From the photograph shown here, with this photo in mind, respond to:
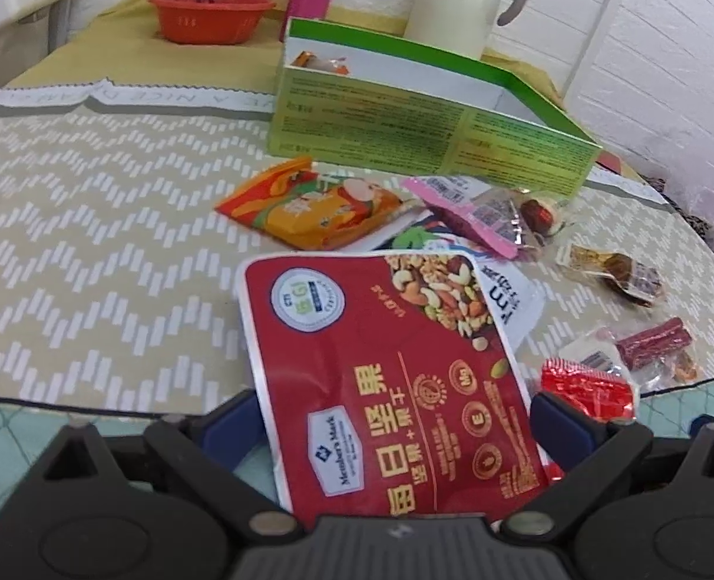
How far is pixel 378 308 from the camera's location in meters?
0.176

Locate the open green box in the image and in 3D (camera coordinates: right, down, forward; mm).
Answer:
(425,115), at (47, -127, 298)

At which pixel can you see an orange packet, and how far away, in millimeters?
(319,205), 238 millimeters

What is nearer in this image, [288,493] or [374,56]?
[288,493]

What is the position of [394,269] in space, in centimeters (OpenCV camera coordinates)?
(1.6, -0.9, 18.8)

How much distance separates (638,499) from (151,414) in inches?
6.24

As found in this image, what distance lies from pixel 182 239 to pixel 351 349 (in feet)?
0.400

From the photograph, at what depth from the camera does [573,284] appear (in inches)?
11.21

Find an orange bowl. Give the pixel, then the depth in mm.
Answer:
(211, 15), 456 mm

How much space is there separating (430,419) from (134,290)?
14.7 cm

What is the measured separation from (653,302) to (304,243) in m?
0.249

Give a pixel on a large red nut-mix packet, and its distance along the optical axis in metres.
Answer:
(391, 368), 0.162 metres

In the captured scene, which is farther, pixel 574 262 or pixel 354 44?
pixel 354 44

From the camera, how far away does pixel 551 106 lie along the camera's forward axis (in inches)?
15.81

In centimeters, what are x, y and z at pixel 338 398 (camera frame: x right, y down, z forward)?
(-0.7, 3.7, 14.9)

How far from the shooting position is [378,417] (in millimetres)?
151

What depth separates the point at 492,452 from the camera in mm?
155

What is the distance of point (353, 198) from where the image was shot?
0.788 ft

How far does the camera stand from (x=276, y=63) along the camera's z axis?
47.6 centimetres

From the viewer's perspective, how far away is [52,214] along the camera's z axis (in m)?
0.212

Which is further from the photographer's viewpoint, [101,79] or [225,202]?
[101,79]
